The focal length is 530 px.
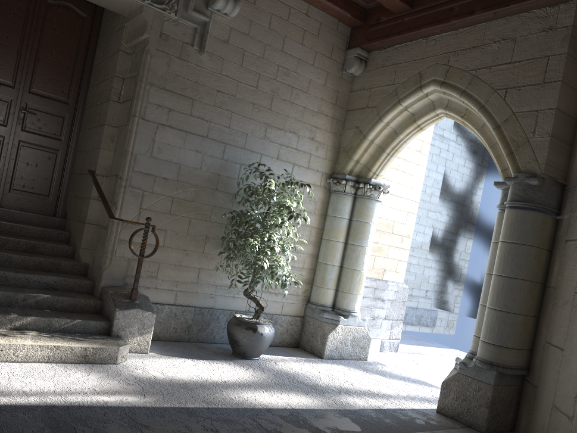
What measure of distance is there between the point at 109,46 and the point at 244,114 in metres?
1.29

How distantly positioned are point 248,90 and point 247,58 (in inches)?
10.7

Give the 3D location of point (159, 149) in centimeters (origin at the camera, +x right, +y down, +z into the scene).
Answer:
(-101, -52, 418)

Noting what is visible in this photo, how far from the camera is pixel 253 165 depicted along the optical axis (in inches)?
179

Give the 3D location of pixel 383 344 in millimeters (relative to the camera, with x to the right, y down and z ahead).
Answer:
(1054, 1417, 5788)

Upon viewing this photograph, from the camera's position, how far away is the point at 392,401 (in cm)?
382

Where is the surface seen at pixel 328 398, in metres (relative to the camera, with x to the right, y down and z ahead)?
(0.28, 1.25, 3.56)

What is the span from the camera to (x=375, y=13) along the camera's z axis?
4.97m

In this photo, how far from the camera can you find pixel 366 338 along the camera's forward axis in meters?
5.11

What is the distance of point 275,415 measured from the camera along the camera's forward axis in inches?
118

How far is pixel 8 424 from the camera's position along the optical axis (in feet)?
7.27

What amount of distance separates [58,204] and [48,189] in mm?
161

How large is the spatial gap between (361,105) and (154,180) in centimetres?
213

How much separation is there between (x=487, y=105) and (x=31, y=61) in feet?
12.6

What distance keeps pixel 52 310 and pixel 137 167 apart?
1.23m

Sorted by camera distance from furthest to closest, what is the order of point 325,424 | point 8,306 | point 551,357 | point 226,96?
point 226,96 > point 8,306 > point 551,357 > point 325,424

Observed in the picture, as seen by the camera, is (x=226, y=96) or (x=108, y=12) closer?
(x=226, y=96)

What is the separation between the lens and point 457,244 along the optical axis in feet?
20.2

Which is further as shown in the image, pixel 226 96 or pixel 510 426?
pixel 226 96

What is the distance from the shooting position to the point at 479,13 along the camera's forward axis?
4014mm

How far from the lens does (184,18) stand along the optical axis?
4204 millimetres

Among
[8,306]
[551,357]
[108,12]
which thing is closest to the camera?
[551,357]
